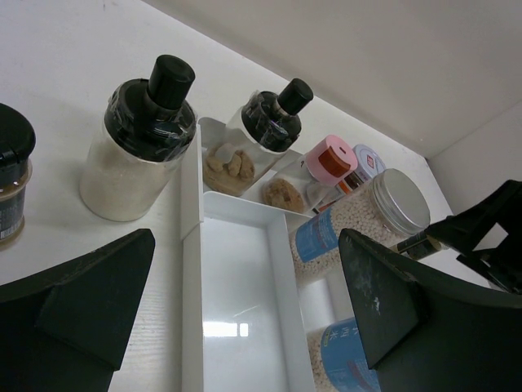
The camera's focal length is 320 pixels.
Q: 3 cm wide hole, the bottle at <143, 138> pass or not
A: no
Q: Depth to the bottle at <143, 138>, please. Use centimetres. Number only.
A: 20.1
